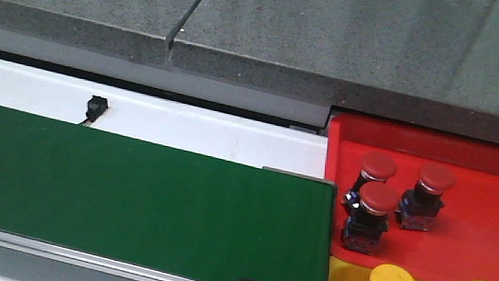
How much is the width of the round red button @ (438, 177)?
[A] 1.3 in [B] 2.4 in
[A] 1.3 in
How much distance separates the camera from the green conveyor belt @ (193, 216)?
[A] 7.5 in [B] 16.0 in [C] 3.5 in [D] 34.0 in
[B] 16.0 in
Can you estimate how far the green conveyor belt @ (193, 216) is from the red tray @ (476, 241)?
[A] 8.4 in [B] 3.5 in [C] 13.1 in [D] 5.4 in
[C] 13.1 in
